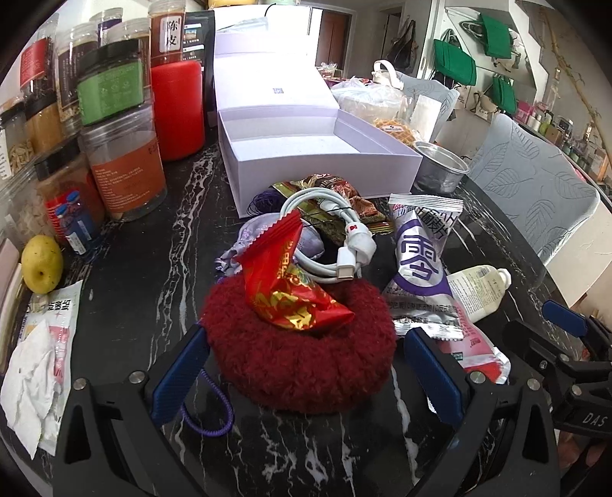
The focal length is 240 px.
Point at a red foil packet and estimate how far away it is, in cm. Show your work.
Position in the image: (291, 291)
Opposite edges: (260, 234), (312, 330)
Size in the image = √((312 - 260)² + (330 - 234)²) = 109 px
Real size ≈ 4.9 cm
Distance = focal length · real size / size in the image = 240 · 4.9 / 109 = 10.8 cm
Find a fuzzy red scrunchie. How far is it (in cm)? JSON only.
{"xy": [302, 352], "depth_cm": 9.1}
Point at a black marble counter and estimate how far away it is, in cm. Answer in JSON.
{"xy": [268, 451], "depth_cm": 9.4}
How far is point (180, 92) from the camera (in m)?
0.226
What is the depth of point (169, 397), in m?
0.063
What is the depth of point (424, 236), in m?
0.149
